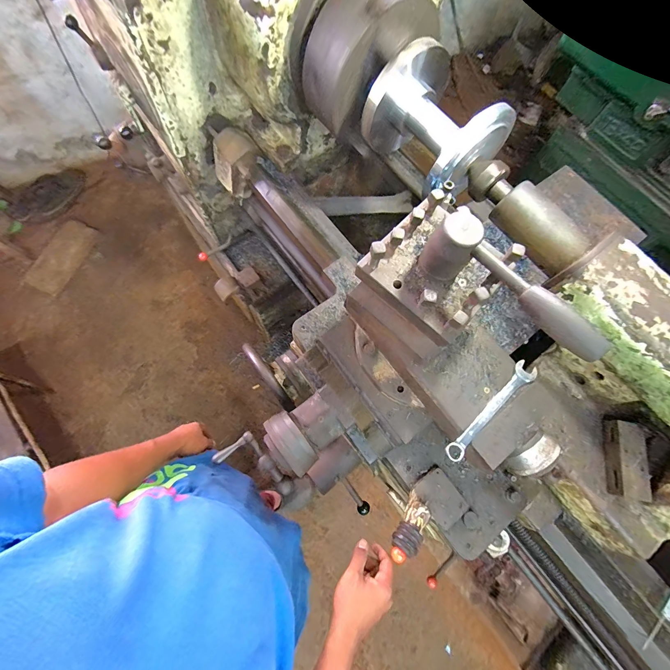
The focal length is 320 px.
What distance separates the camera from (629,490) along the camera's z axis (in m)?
0.48

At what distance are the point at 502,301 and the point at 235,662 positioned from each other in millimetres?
594

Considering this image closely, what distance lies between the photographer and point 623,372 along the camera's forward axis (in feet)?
1.44

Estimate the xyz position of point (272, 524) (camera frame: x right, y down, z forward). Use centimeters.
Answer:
(-11.4, 34.4, 58.8)

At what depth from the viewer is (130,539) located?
316mm

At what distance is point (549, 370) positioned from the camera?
1.820 ft

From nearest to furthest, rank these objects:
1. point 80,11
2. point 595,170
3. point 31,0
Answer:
point 80,11 < point 31,0 < point 595,170

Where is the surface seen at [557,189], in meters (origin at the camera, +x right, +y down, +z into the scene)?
(0.468, -0.306, 0.682)

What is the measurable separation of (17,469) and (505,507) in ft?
2.08

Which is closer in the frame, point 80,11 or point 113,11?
point 113,11

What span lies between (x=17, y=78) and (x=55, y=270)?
2.498 ft

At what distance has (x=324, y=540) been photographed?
4.235ft

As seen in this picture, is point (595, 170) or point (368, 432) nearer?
point (368, 432)

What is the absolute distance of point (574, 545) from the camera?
56.8cm

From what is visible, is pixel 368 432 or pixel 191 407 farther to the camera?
pixel 191 407

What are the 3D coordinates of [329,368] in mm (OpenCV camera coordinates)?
(-10, 57, 549)

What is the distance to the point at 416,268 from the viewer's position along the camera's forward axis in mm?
381

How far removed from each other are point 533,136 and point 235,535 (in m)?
2.21

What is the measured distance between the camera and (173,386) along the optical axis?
145.1cm

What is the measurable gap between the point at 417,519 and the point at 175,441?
444 mm

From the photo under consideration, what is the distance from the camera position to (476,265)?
389mm

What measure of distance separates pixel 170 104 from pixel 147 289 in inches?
44.96

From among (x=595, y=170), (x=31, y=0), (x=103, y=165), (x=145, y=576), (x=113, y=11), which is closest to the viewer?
(x=145, y=576)
